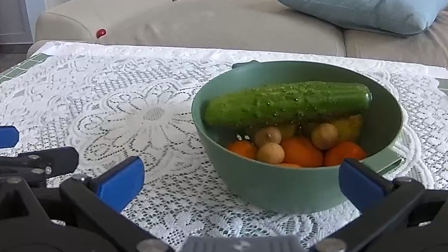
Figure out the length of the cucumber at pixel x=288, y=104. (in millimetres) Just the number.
157

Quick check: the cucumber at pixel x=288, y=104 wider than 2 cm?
yes

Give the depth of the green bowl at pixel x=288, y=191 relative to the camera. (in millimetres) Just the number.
209

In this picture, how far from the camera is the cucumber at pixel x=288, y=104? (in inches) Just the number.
10.7

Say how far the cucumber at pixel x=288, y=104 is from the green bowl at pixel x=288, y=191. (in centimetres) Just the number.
8.7

